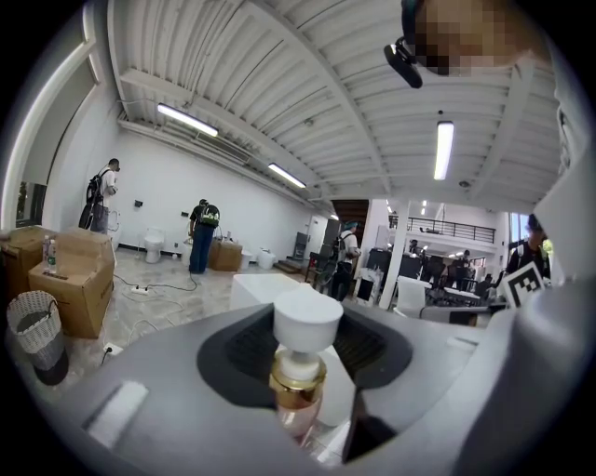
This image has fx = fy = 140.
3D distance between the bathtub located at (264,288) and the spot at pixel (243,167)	3.1 m
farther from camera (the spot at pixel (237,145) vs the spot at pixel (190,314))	the spot at pixel (237,145)
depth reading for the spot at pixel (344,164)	2.7 m
